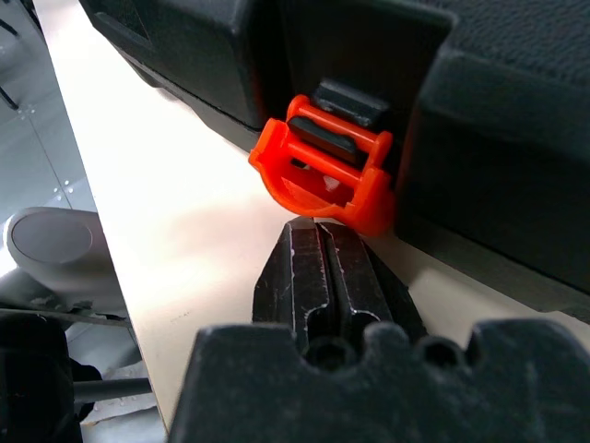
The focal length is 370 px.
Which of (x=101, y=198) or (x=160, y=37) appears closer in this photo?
(x=160, y=37)

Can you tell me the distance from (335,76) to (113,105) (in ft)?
0.403

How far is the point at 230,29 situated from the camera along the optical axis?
0.064m

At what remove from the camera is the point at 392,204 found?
0.275 feet

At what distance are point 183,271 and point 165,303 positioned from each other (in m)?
0.011

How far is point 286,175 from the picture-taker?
85 millimetres

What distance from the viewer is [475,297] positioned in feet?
0.301

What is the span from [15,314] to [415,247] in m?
0.297

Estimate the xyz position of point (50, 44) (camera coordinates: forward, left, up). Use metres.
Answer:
(0.189, 0.124, 0.091)

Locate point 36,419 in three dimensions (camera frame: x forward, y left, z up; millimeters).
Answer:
(247, 173, -136)

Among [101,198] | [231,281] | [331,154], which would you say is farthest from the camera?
[101,198]

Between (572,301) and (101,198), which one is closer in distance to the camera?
(572,301)

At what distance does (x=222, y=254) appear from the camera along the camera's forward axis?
0.115 m

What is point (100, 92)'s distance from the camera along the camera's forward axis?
16.3 centimetres

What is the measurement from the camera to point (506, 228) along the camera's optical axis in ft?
0.203

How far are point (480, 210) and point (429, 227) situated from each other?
0.015 m

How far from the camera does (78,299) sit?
29.2 cm
